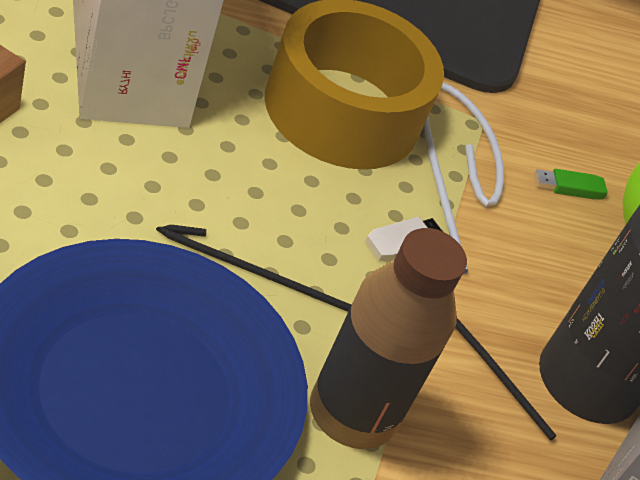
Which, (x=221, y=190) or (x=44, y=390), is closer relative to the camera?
(x=44, y=390)

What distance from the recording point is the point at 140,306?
2.121ft

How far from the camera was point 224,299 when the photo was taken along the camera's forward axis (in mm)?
652

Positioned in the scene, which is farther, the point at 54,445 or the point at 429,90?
the point at 429,90

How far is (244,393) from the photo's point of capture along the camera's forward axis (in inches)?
24.66

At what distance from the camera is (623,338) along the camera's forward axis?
2.095ft

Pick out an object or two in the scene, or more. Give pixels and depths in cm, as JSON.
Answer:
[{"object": "plate", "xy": [144, 368], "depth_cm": 62.4}]

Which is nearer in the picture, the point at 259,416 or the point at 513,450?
the point at 259,416

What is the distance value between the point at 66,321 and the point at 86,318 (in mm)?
11

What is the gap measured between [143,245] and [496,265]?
0.215 m

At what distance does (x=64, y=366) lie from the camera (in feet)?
2.010

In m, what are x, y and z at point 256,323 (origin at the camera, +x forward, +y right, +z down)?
(0.646, -0.032, 0.042)

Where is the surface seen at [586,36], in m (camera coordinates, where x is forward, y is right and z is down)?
(0.927, 0.194, -0.148)

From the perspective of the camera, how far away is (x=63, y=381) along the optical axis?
0.607 m

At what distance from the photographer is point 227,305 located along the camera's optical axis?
651 millimetres

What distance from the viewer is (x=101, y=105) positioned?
724mm

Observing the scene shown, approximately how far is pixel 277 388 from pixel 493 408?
12.4cm

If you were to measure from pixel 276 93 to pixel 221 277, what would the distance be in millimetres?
154
